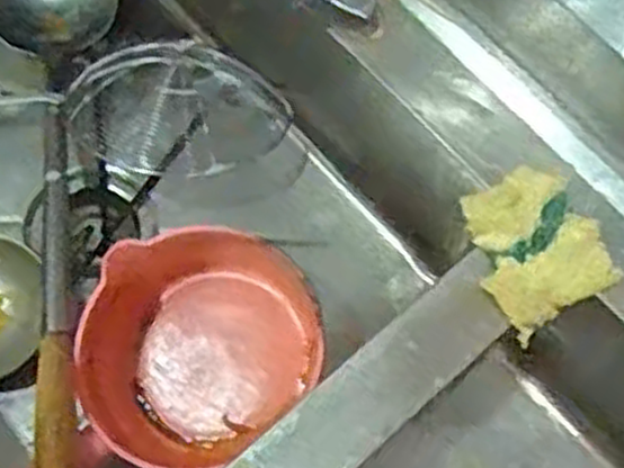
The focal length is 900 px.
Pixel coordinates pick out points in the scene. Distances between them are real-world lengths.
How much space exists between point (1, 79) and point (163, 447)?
1.266 feet

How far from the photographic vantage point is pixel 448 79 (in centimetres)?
63.7

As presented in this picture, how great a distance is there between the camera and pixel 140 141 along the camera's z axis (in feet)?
2.380

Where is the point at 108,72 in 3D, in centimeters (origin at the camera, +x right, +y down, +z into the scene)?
(-17.0, -13.5, 74.1)

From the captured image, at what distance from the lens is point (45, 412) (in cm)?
59.6

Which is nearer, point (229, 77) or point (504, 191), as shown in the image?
point (504, 191)

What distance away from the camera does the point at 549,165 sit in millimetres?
609

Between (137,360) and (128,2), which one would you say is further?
(128,2)

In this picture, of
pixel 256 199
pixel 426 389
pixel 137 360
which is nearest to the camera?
pixel 426 389

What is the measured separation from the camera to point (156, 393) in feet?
2.368

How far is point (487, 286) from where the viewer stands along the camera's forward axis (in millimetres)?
581

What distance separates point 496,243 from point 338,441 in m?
0.166

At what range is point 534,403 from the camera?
0.742m

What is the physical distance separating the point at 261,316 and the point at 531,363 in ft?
0.754

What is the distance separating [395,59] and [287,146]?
17.0 centimetres

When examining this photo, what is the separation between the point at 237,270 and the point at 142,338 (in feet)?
0.310

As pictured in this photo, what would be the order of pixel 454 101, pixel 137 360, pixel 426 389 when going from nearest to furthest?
pixel 426 389, pixel 454 101, pixel 137 360

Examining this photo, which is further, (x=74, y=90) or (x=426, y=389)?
(x=74, y=90)

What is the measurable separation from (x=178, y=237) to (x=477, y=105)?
0.236 m

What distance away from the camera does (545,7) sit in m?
0.602

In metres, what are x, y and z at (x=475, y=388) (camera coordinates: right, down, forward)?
(0.132, 0.125, 0.735)

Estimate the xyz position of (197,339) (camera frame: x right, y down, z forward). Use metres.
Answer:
(-0.095, 0.087, 0.739)

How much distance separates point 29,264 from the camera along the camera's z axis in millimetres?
729
